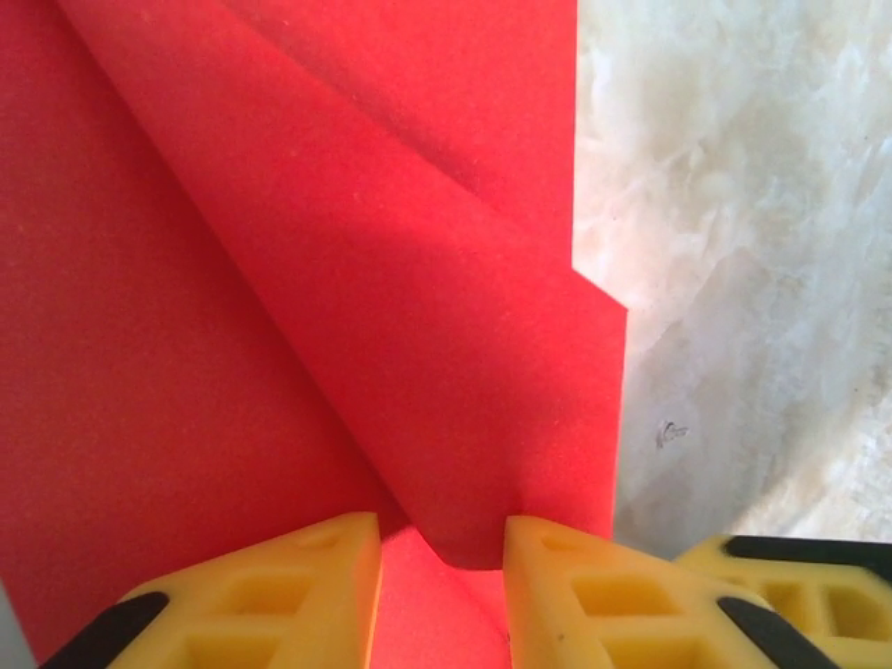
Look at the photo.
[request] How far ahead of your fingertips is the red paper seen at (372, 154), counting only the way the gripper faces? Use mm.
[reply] 8
